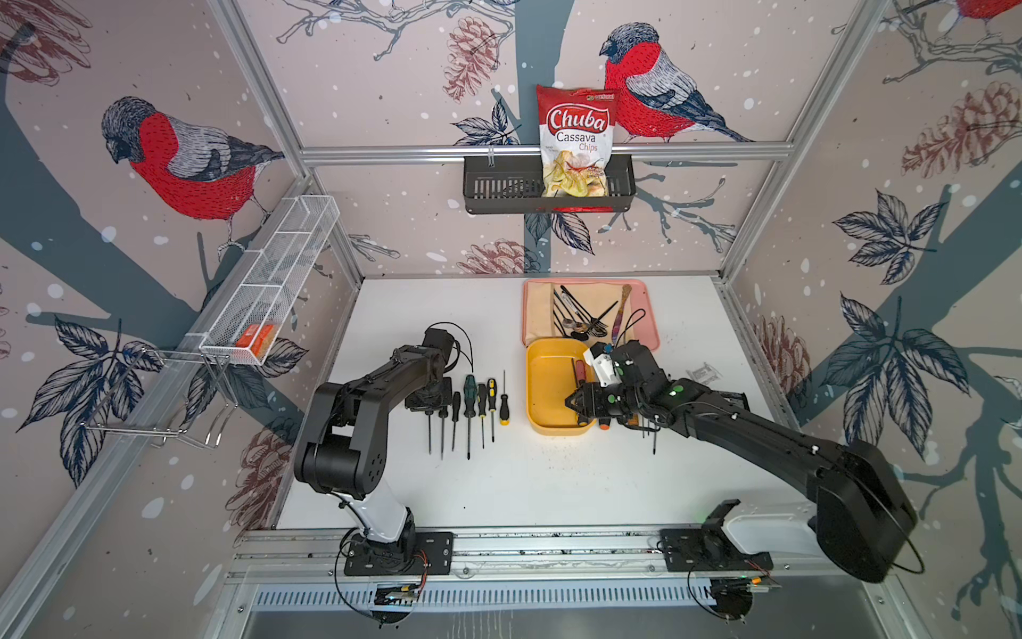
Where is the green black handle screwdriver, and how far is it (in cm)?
(469, 414), 91.8 cm
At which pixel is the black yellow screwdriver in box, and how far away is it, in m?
(482, 411), 0.929 m
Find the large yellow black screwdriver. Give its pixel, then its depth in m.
(493, 404), 0.943 m
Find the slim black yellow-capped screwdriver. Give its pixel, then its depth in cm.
(505, 421), 90.6 cm
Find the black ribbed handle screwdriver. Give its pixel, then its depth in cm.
(455, 417), 92.4 cm
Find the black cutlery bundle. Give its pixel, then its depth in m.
(575, 323), 1.098 m
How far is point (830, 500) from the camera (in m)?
0.411
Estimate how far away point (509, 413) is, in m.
0.928
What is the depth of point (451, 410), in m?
0.934
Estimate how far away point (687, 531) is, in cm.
76.5
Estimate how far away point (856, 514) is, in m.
0.409
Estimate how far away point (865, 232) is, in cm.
76.9
